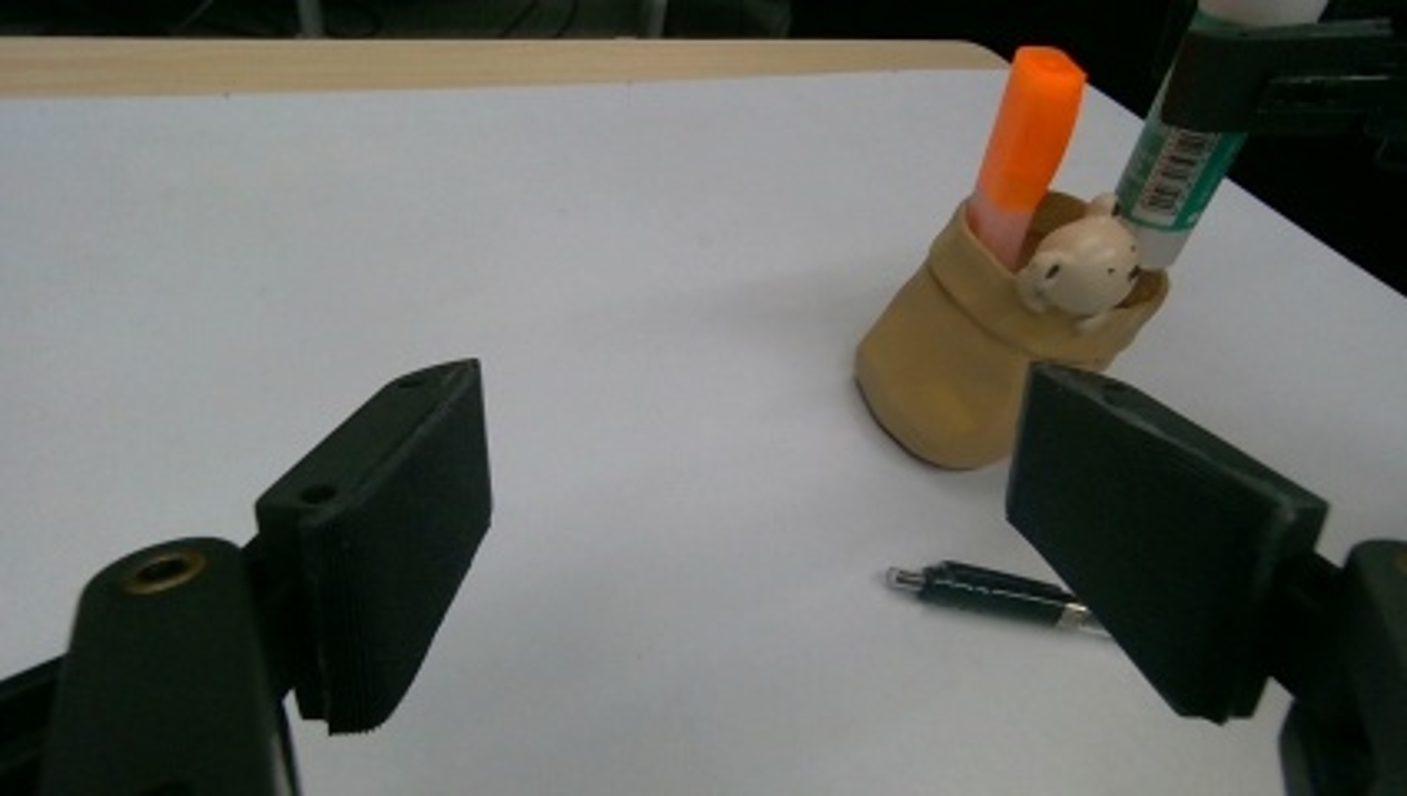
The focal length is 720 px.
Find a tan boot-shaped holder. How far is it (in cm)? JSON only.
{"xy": [954, 353], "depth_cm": 23.4}
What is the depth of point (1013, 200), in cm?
21.0
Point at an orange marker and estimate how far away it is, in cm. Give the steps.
Location: (1027, 140)
Edge pixels: (990, 144), (1060, 165)
Apparent size = sqrt((1060 - 990)**2 + (165 - 144)**2) = 73 px
Real size ~ 2.0 cm
Depth = focal length * real size / apparent size = 720 * 2.0 / 73 = 19.7 cm
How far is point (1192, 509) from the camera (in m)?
0.075
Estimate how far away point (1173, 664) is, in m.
0.077
